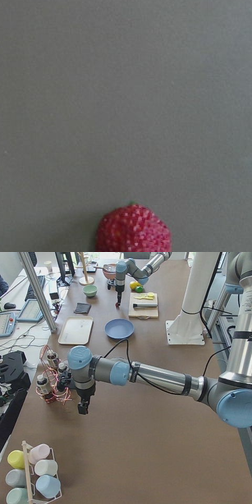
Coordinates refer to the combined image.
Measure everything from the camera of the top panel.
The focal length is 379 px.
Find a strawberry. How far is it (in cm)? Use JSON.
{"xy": [133, 244], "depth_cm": 15.5}
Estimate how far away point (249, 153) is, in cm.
17.9
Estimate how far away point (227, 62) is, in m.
0.183
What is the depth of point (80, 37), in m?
0.182
